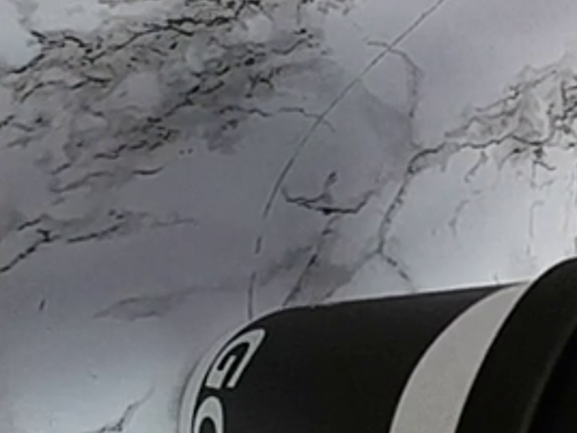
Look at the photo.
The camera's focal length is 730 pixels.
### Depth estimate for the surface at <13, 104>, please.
16.7 cm.

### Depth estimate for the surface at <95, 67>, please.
18.0 cm.

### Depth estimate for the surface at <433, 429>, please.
9.9 cm.

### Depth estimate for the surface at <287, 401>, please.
13.5 cm.

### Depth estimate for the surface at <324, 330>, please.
14.4 cm.

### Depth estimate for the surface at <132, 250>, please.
18.2 cm.

